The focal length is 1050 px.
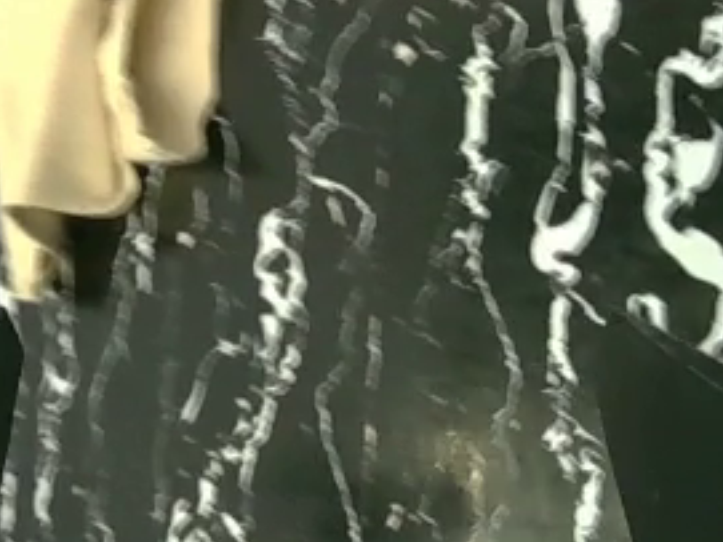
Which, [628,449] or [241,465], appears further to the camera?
[241,465]

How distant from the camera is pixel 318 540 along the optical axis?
38.5 centimetres

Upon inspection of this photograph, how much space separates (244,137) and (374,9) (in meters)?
0.083

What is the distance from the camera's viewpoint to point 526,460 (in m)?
0.330

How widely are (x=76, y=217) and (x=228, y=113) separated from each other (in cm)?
11.8

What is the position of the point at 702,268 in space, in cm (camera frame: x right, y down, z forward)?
(9.6, -0.1, 29.9)

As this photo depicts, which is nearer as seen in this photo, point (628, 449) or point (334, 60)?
point (628, 449)

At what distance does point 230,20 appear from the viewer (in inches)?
17.99

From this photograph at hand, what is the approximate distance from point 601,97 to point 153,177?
0.759 ft

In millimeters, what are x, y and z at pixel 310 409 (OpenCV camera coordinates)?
(-19, 51, 395)

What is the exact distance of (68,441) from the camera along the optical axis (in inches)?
19.70

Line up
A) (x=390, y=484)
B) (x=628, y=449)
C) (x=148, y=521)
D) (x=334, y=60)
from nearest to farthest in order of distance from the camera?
(x=628, y=449) → (x=390, y=484) → (x=334, y=60) → (x=148, y=521)

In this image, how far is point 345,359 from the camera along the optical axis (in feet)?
1.267

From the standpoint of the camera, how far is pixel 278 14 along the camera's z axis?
0.434 metres

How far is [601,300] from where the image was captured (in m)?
0.319

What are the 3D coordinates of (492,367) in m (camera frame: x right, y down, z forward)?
(0.042, 0.031, 0.343)

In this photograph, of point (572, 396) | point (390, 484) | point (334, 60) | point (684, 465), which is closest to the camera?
point (684, 465)

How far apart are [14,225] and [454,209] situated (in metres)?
0.247

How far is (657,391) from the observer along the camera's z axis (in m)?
0.129

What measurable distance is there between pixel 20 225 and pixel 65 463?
0.117m

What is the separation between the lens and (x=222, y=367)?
0.431 m

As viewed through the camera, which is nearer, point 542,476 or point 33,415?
point 542,476

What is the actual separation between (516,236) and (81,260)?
255 mm
